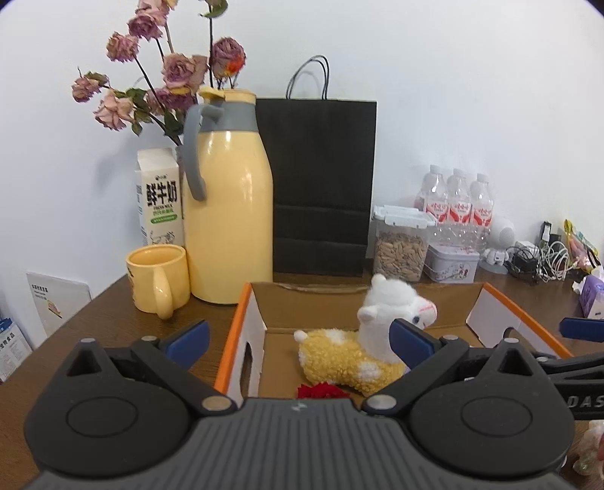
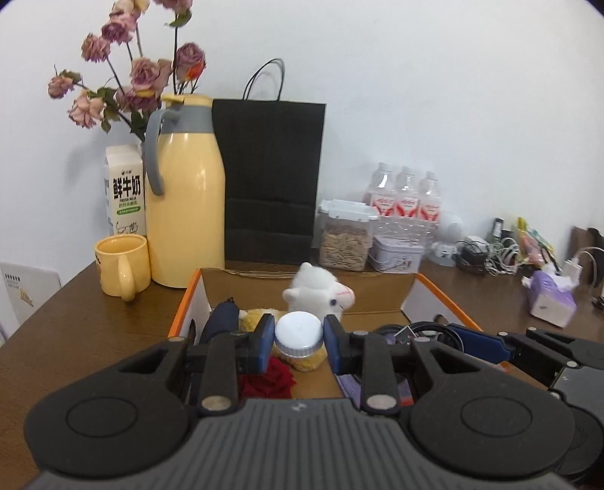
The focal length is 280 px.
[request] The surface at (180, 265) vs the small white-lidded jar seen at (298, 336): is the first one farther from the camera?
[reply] yes
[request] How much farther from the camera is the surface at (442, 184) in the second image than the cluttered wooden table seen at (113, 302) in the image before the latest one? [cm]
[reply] 28.1
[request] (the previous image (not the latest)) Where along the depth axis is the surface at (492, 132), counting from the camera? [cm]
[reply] 52.5
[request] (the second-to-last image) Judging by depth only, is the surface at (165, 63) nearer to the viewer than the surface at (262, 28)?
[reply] yes
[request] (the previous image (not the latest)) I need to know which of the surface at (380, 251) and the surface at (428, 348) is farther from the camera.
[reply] surface at (380, 251)
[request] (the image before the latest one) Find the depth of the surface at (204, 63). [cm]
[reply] 35.7
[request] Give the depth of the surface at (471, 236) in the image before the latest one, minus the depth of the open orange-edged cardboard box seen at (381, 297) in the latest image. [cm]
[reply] 13.9
